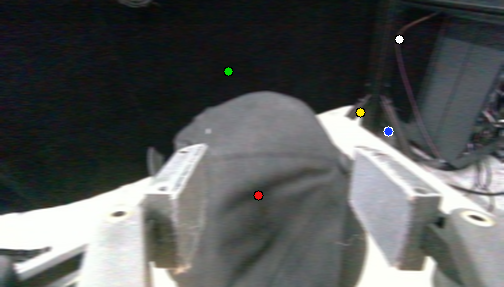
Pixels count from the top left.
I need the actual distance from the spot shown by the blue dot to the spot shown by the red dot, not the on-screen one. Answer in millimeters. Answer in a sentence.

distance from the spot shown by the blue dot to the spot shown by the red dot is roughly 1559 mm

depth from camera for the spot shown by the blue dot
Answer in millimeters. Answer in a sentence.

The spot shown by the blue dot appears at a camera distance of 1503 mm.

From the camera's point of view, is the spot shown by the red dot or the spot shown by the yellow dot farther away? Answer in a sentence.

Between the spot shown by the yellow dot and the spot shown by the red dot, the object deeper in the scene is the spot shown by the yellow dot.

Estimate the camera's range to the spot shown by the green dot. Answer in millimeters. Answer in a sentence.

The spot shown by the green dot has a depth from the camera of 1136 mm.

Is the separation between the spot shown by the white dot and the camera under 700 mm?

no

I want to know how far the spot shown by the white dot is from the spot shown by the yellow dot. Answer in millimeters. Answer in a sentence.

A string stretched from the spot shown by the white dot to the spot shown by the yellow dot would measure 391 mm.

